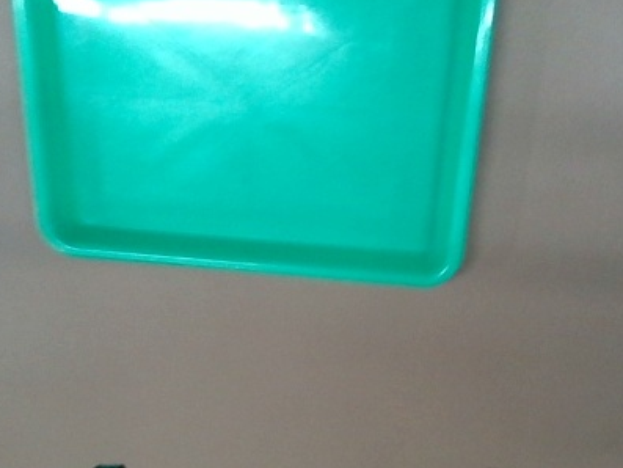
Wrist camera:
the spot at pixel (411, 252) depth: 484 mm
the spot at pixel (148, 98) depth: 482 mm
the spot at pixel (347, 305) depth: 508 mm
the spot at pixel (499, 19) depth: 433 mm
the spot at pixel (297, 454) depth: 556 mm
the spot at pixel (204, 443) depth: 565 mm
